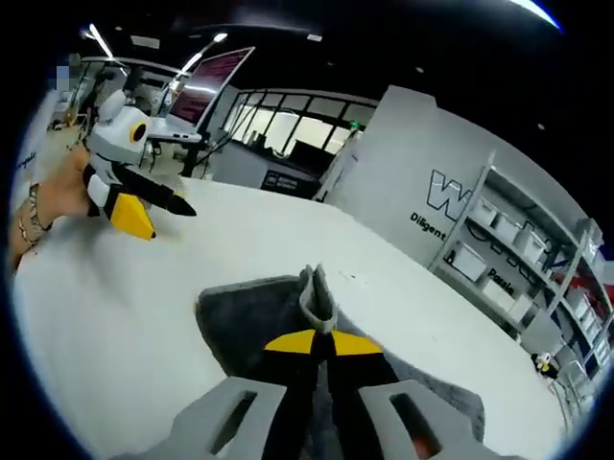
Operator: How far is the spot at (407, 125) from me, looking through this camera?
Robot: about 2.25m
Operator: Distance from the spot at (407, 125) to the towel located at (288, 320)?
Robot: about 2.90m
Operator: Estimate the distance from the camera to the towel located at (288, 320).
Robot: about 0.21m
